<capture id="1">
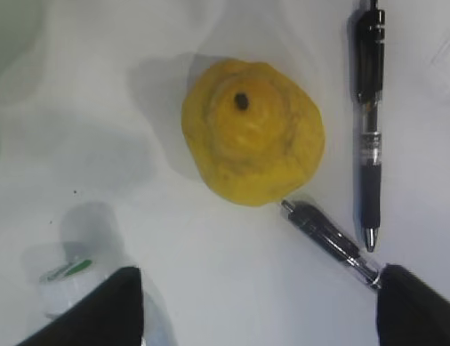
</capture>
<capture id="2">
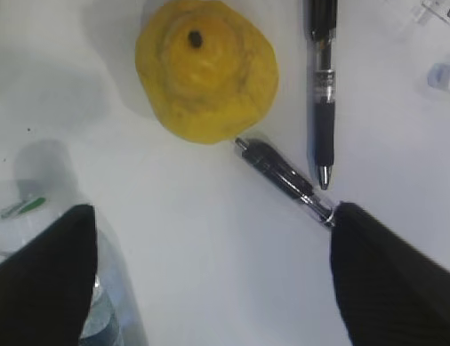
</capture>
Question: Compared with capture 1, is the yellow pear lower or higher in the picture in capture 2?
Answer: higher

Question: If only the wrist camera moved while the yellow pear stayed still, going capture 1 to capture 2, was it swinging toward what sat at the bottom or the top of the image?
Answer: the bottom

